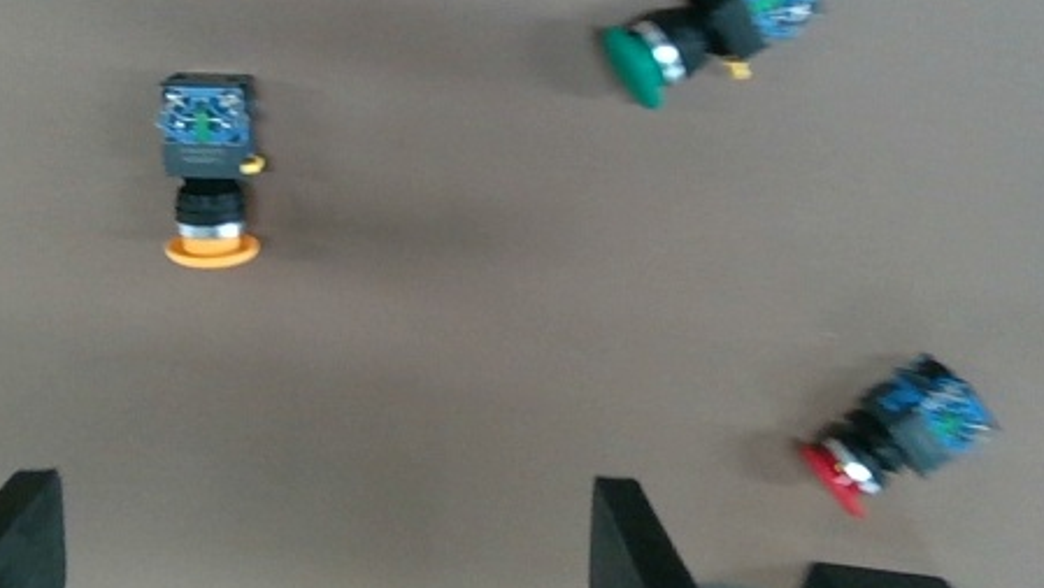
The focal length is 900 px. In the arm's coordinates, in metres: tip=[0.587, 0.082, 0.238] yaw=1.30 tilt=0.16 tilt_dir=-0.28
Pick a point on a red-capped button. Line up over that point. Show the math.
Red-capped button: at (889, 435)
Where the gripper would land: (364, 155)
Error right in the picture ≈ 0.243 m
Error up in the picture ≈ -0.134 m
Picture right, in the arm's axes = (cos(yaw), sin(yaw)) = (cos(1.30), sin(1.30)) = (0.267, 0.964)
Picture up, in the arm's axes = (-sin(yaw), cos(yaw)) = (-0.964, 0.267)
Move = error right * picture right + error up * picture up = 0.243 * (0.267, 0.964) + (-0.134) * (-0.964, 0.267) = (0.194, 0.198) m
Target = tip + move = (0.587, 0.082) + (0.194, 0.198) = (0.781, 0.280) m
Distance to move = sqrt(0.194^2 + 0.198^2) = 0.277 m
Lined up before moving (within 0.02 m)? 0.277 >= 0.02, so no
